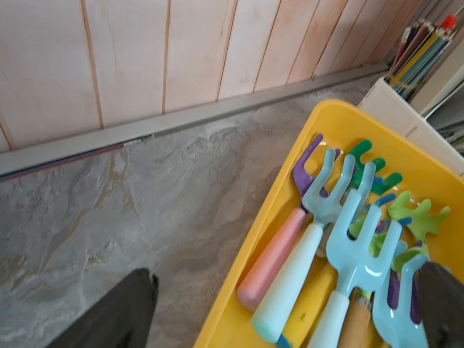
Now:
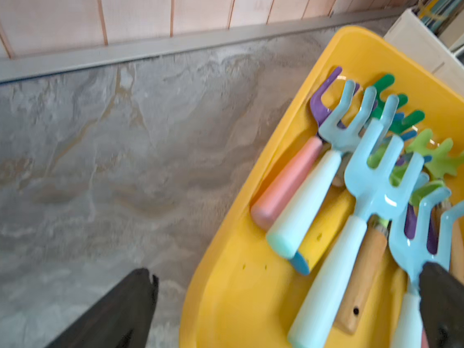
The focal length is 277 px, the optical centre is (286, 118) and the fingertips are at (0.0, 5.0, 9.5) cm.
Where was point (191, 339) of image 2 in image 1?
out of view
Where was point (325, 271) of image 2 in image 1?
out of view
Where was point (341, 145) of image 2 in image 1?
[323, 215]
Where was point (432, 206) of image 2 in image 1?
[414, 271]
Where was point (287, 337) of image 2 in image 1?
out of view
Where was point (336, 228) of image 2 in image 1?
[320, 306]
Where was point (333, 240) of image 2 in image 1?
[317, 318]
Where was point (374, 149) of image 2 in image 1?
[355, 217]
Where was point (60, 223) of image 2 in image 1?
[50, 321]
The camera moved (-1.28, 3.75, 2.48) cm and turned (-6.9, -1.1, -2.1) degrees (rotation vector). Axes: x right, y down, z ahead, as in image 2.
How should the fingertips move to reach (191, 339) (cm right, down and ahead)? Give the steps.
Same point in image 1: out of view, so can't triangulate
Depth by eye ≈ 14.0 cm
Right of the camera ≈ -4.8 cm
Down from the camera ≈ 10.5 cm
Offset = (right, down, depth) - fingertips = (-4.8, 10.5, 14.0) - (0.0, 5.0, 9.5) = (-4.8, 5.5, 4.5) cm
Between the fingers? no
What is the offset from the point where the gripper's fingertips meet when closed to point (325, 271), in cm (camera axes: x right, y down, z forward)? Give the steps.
Same point in image 1: out of view, so can't triangulate
Depth by eye ≈ 20.8 cm
Right of the camera ≈ 2.9 cm
Down from the camera ≈ 10.7 cm
Offset = (right, down, depth) - fingertips = (2.9, 10.7, 20.8) - (0.0, 5.0, 9.5) = (2.9, 5.7, 11.3) cm
Between the fingers? no
